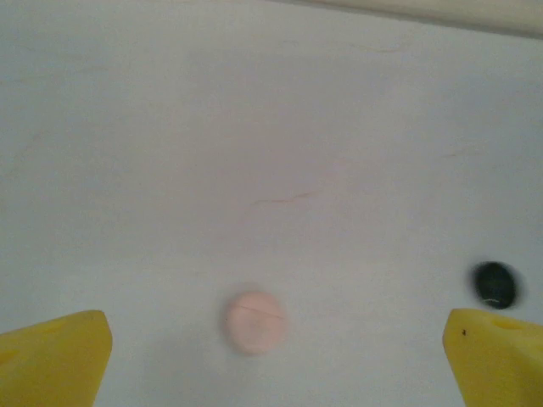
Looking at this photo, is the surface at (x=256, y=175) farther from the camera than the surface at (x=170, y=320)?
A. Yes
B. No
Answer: A.
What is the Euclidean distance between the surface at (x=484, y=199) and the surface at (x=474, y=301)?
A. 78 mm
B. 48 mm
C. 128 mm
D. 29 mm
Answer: C.
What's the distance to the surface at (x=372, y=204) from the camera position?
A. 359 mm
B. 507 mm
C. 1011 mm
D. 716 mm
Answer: A.
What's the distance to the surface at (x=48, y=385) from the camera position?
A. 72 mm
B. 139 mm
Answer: A.
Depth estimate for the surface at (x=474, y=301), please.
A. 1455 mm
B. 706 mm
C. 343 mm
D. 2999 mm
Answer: C.
